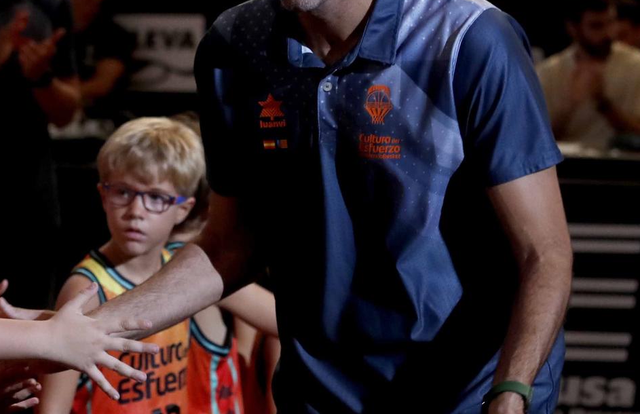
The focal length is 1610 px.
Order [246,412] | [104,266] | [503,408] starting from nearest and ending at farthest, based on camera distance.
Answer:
[503,408] < [104,266] < [246,412]

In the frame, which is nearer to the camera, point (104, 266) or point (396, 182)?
point (396, 182)

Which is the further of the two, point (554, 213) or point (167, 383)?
point (167, 383)

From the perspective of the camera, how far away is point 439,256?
295 cm

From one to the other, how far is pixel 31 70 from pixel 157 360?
2.04 metres

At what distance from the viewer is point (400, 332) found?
295cm

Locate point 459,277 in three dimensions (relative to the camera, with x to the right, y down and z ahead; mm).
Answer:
(258, 130, 2983)

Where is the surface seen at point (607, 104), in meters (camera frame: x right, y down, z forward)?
(1.47, -0.52, 8.28)

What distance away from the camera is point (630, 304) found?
666cm

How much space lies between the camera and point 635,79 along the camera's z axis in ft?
27.3

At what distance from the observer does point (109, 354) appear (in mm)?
3043

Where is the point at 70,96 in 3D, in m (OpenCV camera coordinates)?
(-0.99, -0.44, 6.32)

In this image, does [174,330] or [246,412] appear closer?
[174,330]

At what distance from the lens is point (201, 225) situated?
4.83m

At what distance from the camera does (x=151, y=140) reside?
427 cm

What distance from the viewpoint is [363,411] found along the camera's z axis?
9.87 ft

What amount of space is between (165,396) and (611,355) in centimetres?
283

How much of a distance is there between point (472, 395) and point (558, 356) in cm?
19

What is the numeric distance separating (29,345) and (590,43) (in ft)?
19.3

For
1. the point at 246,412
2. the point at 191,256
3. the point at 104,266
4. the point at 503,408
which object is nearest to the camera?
the point at 503,408

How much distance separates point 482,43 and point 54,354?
0.95 meters

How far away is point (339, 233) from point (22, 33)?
3505mm

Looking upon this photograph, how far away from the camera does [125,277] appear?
429 cm
